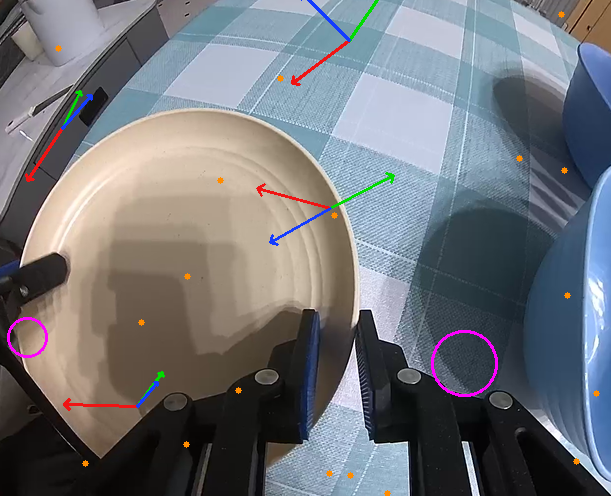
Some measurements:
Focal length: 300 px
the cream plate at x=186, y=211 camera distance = 16.0 cm
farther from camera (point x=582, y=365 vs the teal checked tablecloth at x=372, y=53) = The teal checked tablecloth at x=372, y=53
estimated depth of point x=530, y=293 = 12.4 cm
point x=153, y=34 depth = 48.1 cm
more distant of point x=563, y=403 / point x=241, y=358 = Point x=241, y=358
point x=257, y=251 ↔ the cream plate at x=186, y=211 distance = 4.9 cm
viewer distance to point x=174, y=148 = 16.6 cm
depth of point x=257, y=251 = 15.2 cm
